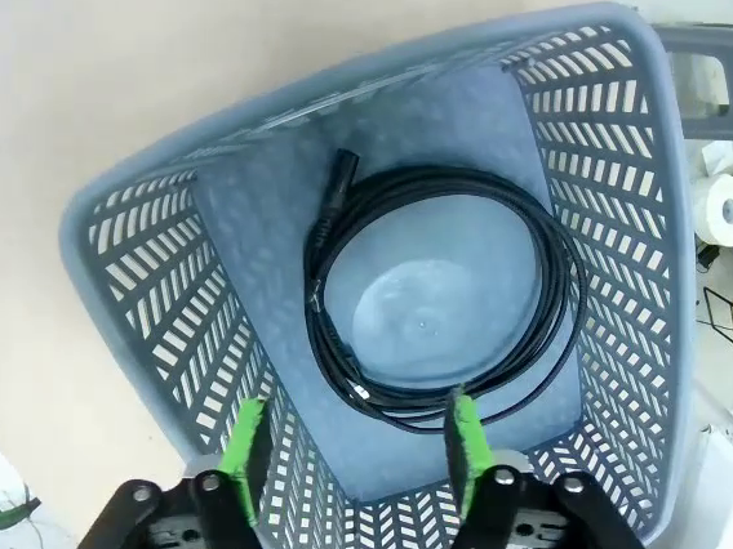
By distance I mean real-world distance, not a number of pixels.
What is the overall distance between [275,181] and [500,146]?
0.426 ft

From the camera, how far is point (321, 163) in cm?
25.3

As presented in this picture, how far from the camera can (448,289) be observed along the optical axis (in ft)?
0.936

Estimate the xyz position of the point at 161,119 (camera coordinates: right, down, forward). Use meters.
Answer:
(-0.117, -0.090, 0.241)

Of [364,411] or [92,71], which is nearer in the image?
[92,71]

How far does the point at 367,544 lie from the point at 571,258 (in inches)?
9.70

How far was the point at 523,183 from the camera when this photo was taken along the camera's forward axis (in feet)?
0.870

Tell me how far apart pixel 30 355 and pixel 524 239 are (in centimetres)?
36.4

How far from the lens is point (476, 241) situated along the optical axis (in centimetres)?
27.6

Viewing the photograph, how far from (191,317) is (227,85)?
0.425ft

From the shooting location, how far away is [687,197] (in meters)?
0.146

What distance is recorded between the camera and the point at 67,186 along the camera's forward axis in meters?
0.248

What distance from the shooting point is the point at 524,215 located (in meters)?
0.261

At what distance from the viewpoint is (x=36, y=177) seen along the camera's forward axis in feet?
0.797

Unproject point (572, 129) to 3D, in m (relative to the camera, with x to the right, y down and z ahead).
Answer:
(0.102, -0.073, 0.209)

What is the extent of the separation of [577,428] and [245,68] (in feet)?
1.136

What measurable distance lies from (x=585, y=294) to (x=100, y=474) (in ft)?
1.318

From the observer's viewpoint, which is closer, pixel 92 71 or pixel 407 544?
pixel 92 71

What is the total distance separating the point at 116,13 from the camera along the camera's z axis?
0.215m

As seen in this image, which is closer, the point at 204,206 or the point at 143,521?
the point at 143,521

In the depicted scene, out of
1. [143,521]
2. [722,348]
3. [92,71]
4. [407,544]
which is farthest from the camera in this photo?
[722,348]

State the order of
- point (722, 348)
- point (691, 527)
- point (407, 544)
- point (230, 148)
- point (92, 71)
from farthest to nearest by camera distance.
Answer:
point (691, 527) → point (722, 348) → point (407, 544) → point (92, 71) → point (230, 148)

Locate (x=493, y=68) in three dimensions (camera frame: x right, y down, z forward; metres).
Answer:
(0.072, -0.116, 0.239)
